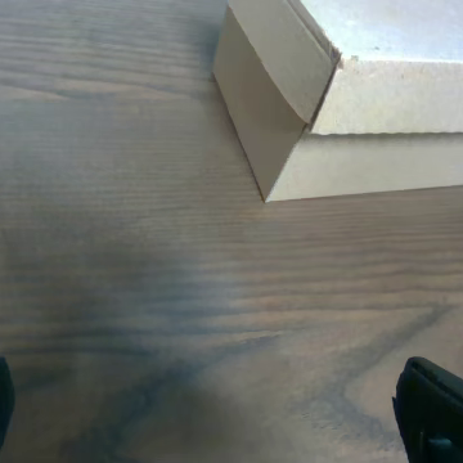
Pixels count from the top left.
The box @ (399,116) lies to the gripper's right.
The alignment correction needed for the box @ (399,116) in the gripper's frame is 10.1 cm right and 3.3 cm up.
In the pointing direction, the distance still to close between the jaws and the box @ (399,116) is 14.4 cm.
